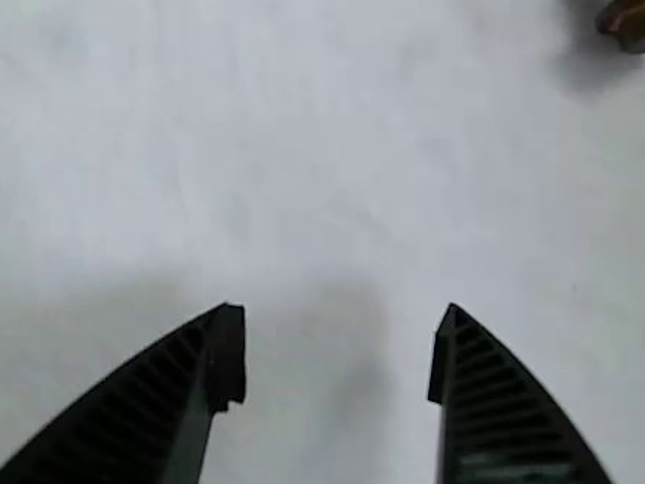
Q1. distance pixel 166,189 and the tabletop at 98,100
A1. 2.7 centimetres.

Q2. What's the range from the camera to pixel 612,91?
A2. 14.9 centimetres.

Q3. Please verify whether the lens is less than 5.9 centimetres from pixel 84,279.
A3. No.

